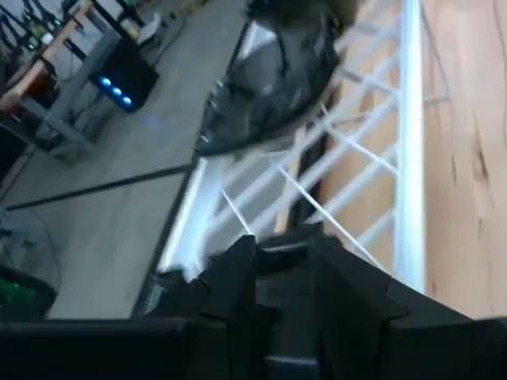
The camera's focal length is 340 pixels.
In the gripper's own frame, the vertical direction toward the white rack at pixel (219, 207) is down.
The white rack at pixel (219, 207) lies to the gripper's left.
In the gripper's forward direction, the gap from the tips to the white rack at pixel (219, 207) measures 10.6 cm.
